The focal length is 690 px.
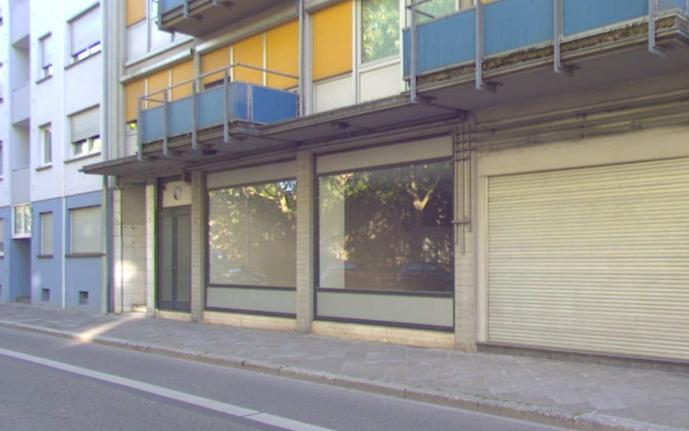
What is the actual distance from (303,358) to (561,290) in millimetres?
3984

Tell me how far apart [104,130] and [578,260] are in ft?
47.8

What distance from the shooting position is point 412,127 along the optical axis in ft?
36.5

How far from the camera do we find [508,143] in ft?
32.2

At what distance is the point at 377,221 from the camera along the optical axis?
782 inches

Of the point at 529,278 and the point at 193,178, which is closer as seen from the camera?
the point at 529,278

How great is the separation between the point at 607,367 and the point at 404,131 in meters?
4.93

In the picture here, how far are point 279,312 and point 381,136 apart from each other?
440 cm

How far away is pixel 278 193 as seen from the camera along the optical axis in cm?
1659

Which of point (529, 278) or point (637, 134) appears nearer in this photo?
point (637, 134)

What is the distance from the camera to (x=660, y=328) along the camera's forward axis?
8044 millimetres

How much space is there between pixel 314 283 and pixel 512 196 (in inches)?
187

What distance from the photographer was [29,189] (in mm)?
25198

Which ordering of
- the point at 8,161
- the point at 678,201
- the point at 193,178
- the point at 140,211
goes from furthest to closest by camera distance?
the point at 8,161, the point at 140,211, the point at 193,178, the point at 678,201

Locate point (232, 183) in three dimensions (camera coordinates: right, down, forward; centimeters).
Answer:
(-236, -66, 1559)

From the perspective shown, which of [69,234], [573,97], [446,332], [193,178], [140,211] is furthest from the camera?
[69,234]

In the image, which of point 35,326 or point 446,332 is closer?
point 446,332

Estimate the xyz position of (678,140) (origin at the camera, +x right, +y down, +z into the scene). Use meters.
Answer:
(4.03, -0.90, 7.98)

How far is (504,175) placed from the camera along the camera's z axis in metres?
9.98

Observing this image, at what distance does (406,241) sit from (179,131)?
8470mm

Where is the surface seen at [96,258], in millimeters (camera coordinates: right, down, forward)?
(-6840, 1201, 20577)

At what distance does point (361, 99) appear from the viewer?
12.5 m

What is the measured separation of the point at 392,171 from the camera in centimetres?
1240
